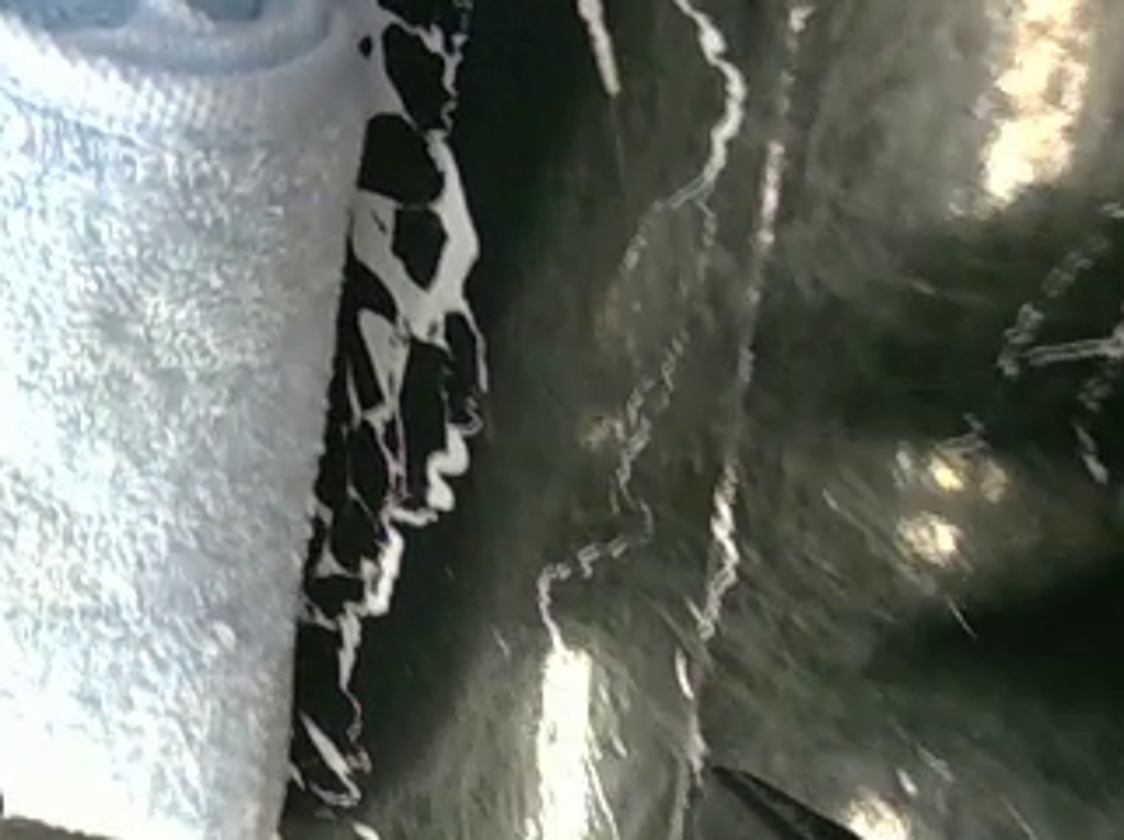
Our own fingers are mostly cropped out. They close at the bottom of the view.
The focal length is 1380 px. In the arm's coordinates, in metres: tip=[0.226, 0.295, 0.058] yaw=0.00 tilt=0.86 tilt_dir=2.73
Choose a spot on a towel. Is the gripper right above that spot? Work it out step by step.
Towel: pixel (40, 110)
Where the gripper would land: (617, 637)
Error right in the picture ≈ -0.038 m
Error up in the picture ≈ 0.067 m
Picture right, in the arm's axes = (cos(yaw), sin(yaw)) = (cos(0.00), sin(0.00)) = (1.000, 0.000)
Picture up, in the arm's axes = (-sin(yaw), cos(yaw)) = (0.000, 1.000)
Move = error right × picture right + error up × picture up = -0.038 × (1.000, 0.000) + 0.067 × (0.000, 1.000) = (-0.038, 0.067) m
Target = tip + move = (0.226, 0.295) + (-0.038, 0.067) = (0.188, 0.362) m
Length of the move = √((-0.038)² + 0.067²) = 0.077 m
Lined up (within 0.02 m)? 0.077 ≥ 0.02, so no
